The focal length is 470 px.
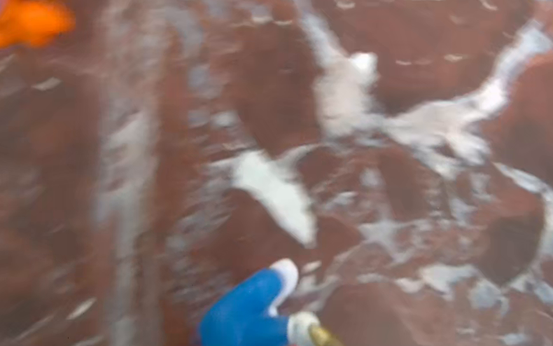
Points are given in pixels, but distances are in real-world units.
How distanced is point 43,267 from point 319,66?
0.263ft

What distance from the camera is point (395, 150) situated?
0.13 metres

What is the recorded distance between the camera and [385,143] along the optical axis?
0.13m

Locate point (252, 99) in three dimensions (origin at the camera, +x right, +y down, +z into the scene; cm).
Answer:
(-0.6, -1.8, 12.1)

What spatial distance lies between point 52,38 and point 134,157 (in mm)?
31

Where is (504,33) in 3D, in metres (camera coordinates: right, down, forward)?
(0.071, -0.041, 0.140)

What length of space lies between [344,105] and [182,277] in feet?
0.19

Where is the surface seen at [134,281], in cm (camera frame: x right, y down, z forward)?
(-3.3, 2.3, 11.4)

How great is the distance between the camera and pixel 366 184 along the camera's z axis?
0.421ft

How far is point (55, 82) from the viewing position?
0.365 ft

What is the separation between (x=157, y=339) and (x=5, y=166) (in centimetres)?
5.0

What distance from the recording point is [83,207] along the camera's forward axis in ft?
0.37

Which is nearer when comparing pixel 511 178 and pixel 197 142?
pixel 197 142

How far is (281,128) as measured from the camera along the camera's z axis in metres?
0.12

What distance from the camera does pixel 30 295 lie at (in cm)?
11.0

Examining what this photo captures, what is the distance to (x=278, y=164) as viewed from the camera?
0.12 m

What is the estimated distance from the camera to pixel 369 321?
5.02 inches

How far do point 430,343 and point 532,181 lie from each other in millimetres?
55

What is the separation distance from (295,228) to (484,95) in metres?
0.07

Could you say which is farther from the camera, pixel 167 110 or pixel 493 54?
pixel 493 54
